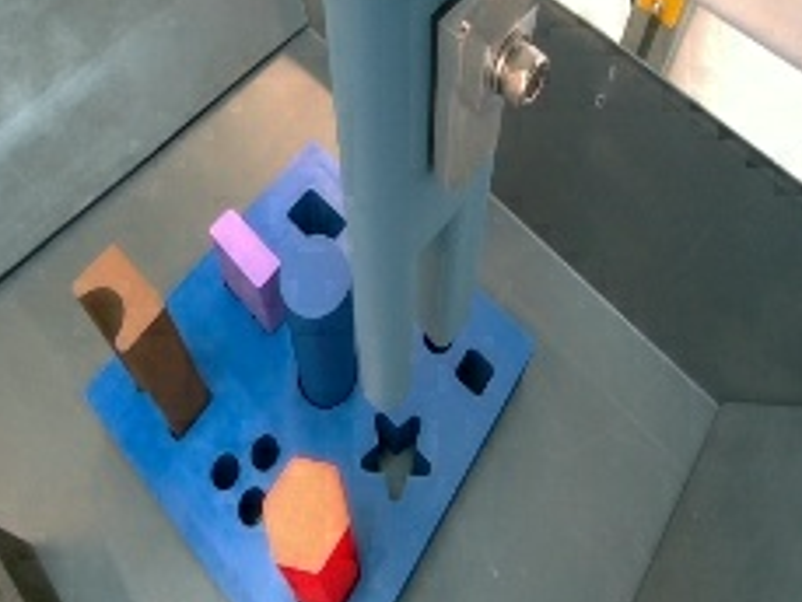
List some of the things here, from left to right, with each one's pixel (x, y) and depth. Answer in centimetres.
brown block: [131, 316]; 29.0 cm
purple block: [246, 260]; 36.4 cm
blue cylinder: [316, 281]; 30.4 cm

